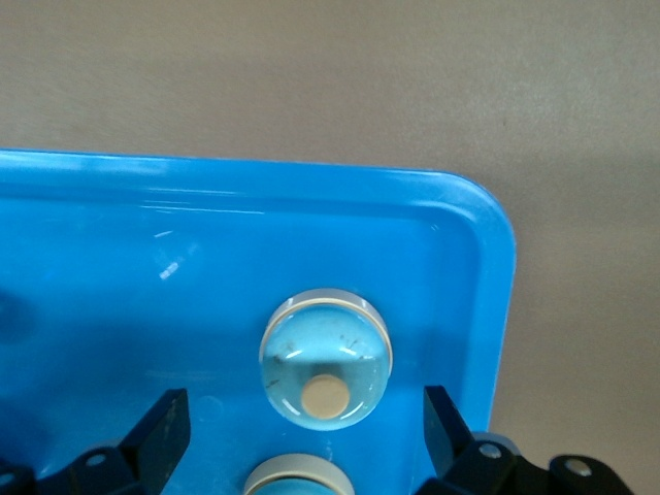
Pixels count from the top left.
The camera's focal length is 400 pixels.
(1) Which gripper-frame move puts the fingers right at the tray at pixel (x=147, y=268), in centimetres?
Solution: left by 7.9, up by 4.6 and forward by 3.7
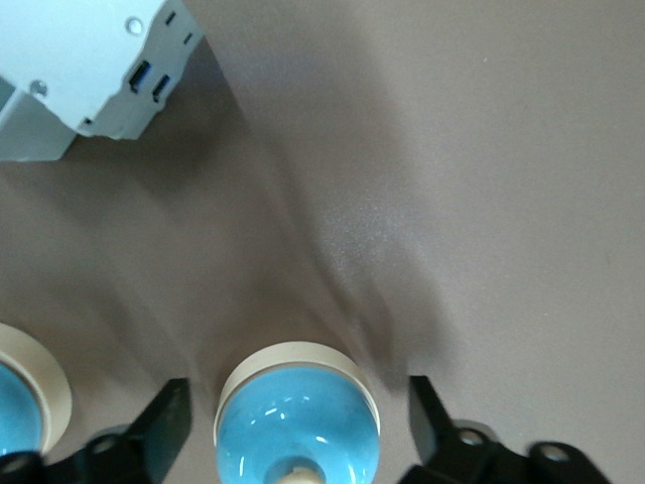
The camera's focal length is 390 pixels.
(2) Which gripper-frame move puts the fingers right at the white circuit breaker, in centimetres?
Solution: left by 4.8, up by 11.1 and back by 5.5
